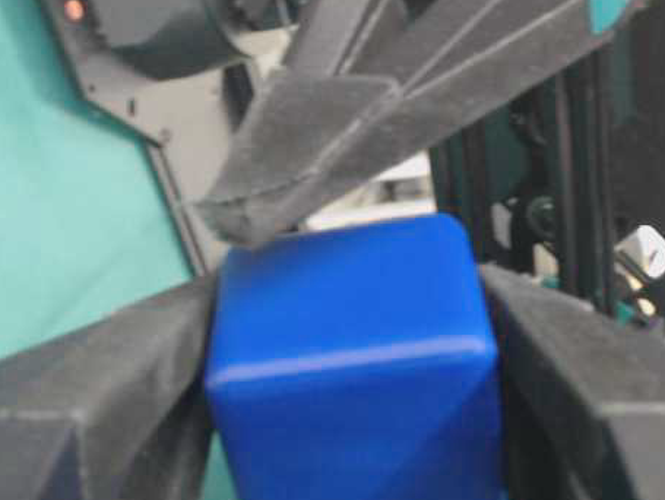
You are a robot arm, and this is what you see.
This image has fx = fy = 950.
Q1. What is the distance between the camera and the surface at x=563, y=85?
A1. 8.3 in.

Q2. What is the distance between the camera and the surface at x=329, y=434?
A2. 5.3 in.

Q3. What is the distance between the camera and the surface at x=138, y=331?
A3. 4.6 in.

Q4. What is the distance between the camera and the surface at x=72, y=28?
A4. 20.4 in.

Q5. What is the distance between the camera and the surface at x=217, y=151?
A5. 26.5 in.

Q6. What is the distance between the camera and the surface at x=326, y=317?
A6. 5.4 in.

